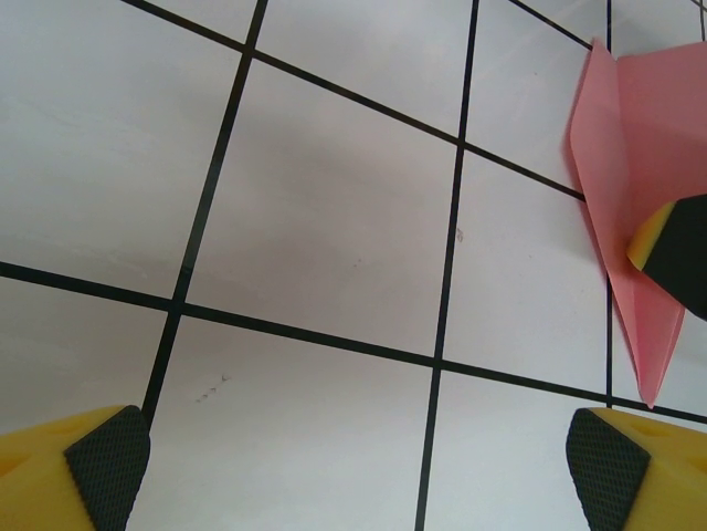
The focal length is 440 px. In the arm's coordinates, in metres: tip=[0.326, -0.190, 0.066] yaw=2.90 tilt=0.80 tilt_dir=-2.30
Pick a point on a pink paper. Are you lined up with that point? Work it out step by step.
Pink paper: pixel (639, 118)
Going straight down, the gripper lands at: (279, 407)
Error right in the picture ~ 0.207 m
Error up in the picture ~ 0.155 m
Picture right, in the arm's axes = (cos(yaw), sin(yaw)) = (cos(2.90), sin(2.90)) = (-0.971, 0.239)
Picture up, in the arm's axes = (-sin(yaw), cos(yaw)) = (-0.239, -0.971)
Move = error right * picture right + error up * picture up = 0.207 * (-0.971, 0.239) + 0.155 * (-0.239, -0.971) = (-0.238, -0.101) m
Goal = tip + move = (0.326, -0.190) + (-0.238, -0.101) = (0.088, -0.291) m
Distance to move = sqrt((-0.238)**2 + (-0.101)**2) = 0.259 m
Lined up (within 0.02 m)? 0.259 >= 0.02, so no
